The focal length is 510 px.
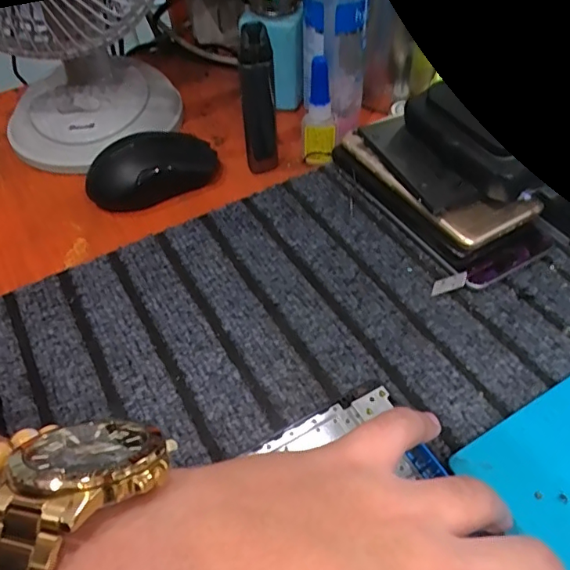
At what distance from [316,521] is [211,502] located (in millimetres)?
30

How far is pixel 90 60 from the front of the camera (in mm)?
454

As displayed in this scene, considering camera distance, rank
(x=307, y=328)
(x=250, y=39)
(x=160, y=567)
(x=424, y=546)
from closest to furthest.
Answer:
(x=160, y=567) < (x=424, y=546) < (x=307, y=328) < (x=250, y=39)

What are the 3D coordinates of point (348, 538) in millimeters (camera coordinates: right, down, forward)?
(17, 70, 141)

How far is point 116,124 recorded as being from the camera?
0.456m

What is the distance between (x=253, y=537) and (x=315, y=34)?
368 millimetres

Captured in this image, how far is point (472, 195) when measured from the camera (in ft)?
1.116

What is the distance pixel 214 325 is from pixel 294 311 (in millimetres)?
51

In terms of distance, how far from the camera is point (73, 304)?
0.334 meters

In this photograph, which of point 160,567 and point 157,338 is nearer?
point 160,567

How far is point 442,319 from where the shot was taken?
315mm

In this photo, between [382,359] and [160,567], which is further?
[382,359]

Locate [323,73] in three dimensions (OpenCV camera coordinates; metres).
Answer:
(0.029, -0.159, 0.382)

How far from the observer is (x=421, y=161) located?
36.0cm

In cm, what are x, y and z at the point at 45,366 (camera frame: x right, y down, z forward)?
(-14.2, 4.8, 30.1)

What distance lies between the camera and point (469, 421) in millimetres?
270

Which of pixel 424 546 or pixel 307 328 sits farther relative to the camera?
pixel 307 328

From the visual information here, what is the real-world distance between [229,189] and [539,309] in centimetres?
24.9

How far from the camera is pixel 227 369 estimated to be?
0.969ft

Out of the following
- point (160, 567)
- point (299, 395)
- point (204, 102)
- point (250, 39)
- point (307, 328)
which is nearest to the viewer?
point (160, 567)

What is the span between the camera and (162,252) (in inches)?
14.38

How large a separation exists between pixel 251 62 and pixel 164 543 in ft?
1.063

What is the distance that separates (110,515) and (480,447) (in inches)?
7.58
